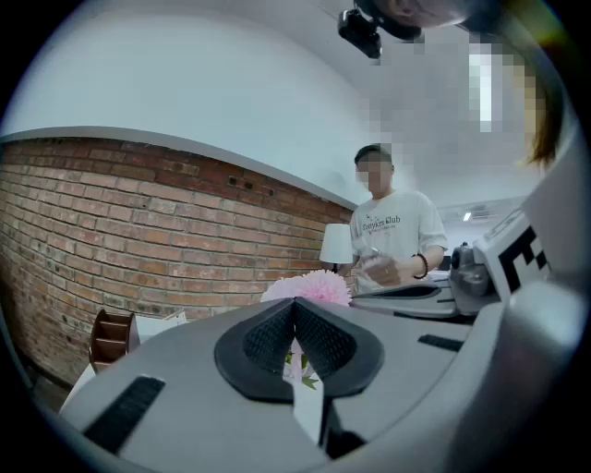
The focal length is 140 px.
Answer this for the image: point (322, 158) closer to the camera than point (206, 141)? No
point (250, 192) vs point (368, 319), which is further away Point (250, 192)
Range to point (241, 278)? About 56.8 centimetres
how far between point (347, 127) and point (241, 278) About 124.1 centimetres
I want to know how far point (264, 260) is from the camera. About 63.1 centimetres
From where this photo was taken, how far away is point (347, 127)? About 88.5 centimetres
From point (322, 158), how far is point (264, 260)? About 60.7 centimetres
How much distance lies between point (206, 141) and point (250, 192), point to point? About 28.1 centimetres
